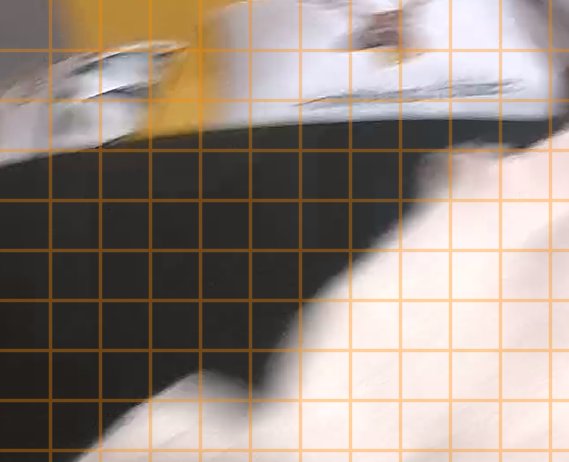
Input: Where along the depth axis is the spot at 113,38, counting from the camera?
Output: 94.1 cm.
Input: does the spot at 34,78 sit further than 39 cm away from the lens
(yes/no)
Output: Yes.
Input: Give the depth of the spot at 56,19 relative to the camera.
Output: 92.3 cm.
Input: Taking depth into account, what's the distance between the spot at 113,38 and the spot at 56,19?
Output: 12.0 cm.
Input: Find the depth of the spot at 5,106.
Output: 78.2 cm.
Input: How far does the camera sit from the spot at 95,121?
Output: 73.6 cm.
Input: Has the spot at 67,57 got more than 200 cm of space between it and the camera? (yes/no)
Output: No.
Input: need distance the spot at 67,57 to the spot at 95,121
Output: 28.7 cm.
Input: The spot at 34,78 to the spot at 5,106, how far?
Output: 6.8 cm.
